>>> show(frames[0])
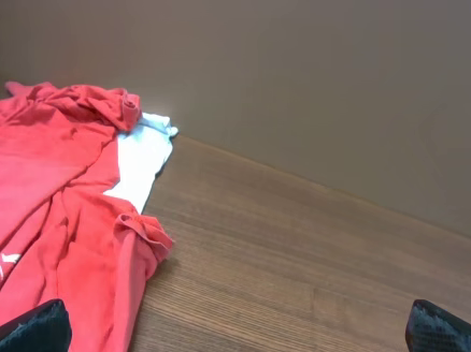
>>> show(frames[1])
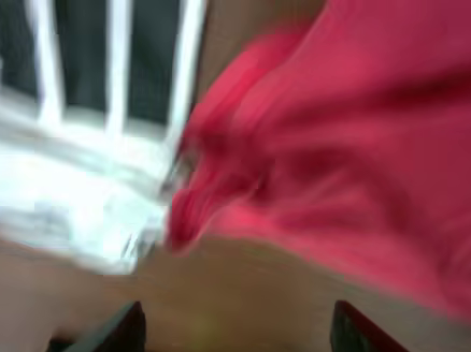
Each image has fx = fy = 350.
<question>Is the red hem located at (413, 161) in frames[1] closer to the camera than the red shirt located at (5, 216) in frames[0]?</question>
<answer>yes</answer>
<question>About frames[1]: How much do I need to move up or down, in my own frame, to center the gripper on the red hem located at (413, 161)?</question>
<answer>0.8 cm up</answer>
